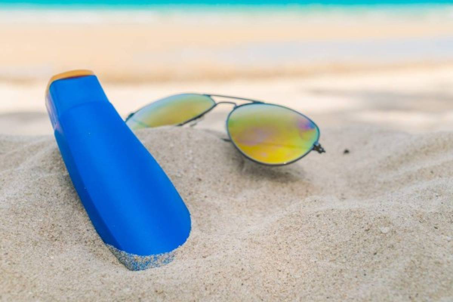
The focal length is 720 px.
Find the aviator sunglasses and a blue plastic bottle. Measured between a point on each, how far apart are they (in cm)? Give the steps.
Aviator sunglasses: pixel (241, 126), depth ≈ 50.1 cm
Blue plastic bottle: pixel (115, 174), depth ≈ 39.2 cm
Offset in the image plane ≈ 7.7 cm
Depth offset = 50.1 − 39.2 = 10.9 cm
Total distance = √(offset in the image plane² + depth offset²) = √(7.7² + 10.9²) = 13.3 cm
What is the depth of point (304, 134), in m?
0.49
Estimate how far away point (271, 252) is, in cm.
38.2
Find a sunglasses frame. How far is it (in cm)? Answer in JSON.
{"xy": [236, 106], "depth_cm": 51.6}
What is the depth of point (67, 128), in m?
0.41
